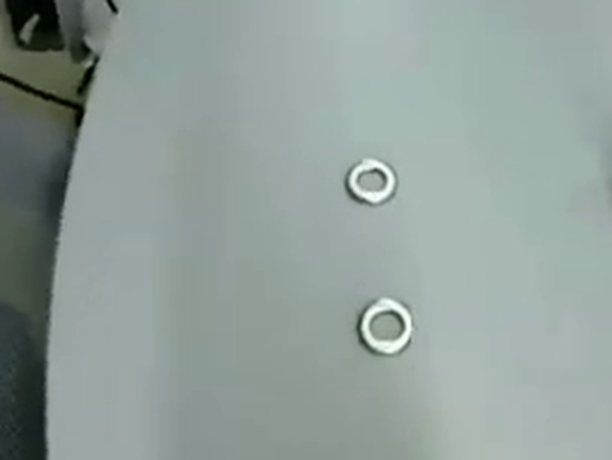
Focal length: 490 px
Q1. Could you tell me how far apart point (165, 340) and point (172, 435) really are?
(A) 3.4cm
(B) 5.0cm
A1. (A)

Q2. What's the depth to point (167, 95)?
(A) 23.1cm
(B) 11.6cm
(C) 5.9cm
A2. (A)

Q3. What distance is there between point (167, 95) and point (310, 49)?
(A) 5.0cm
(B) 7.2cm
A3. (B)

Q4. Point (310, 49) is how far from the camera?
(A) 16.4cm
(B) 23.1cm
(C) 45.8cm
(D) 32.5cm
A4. (B)

